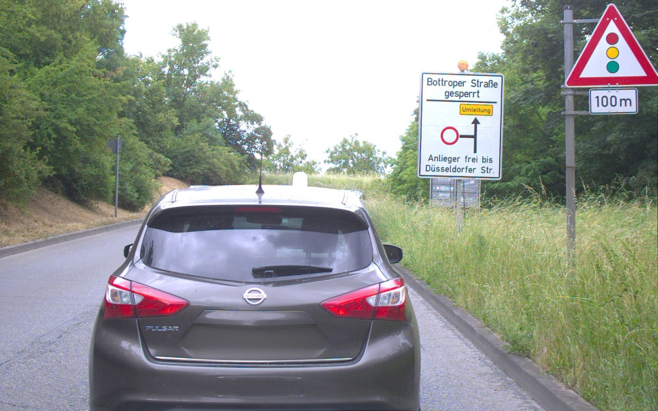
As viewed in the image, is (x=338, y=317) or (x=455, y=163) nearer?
(x=338, y=317)

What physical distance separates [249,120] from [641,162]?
45.8m

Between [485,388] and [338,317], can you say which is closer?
[338,317]

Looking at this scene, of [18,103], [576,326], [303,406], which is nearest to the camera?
[303,406]

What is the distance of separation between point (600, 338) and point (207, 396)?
3544mm

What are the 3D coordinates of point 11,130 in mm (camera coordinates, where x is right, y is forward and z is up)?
(-7754, 28852, 1726)

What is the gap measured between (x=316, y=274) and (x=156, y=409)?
103 centimetres

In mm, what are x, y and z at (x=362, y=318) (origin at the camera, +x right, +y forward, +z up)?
(178, 5901, -585)

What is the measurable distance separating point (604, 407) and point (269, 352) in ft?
8.51

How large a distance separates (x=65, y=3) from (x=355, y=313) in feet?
106

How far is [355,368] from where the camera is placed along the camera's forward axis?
5.84 meters

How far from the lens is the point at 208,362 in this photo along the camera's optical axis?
5.77 metres

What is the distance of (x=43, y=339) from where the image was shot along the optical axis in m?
11.4

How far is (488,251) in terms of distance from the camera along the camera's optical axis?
565 inches

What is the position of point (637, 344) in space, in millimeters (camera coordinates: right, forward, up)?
(1900, 7177, -869)

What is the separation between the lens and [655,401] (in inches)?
262

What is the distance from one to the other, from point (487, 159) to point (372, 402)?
16.8 m

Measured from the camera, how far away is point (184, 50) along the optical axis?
78.5 meters

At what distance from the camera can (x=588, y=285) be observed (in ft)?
29.7

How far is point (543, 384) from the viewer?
8.49 meters

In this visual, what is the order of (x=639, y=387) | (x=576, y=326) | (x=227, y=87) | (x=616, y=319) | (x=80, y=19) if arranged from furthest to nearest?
1. (x=227, y=87)
2. (x=80, y=19)
3. (x=576, y=326)
4. (x=616, y=319)
5. (x=639, y=387)

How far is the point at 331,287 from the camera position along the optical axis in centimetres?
590

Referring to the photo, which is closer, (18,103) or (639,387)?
(639,387)
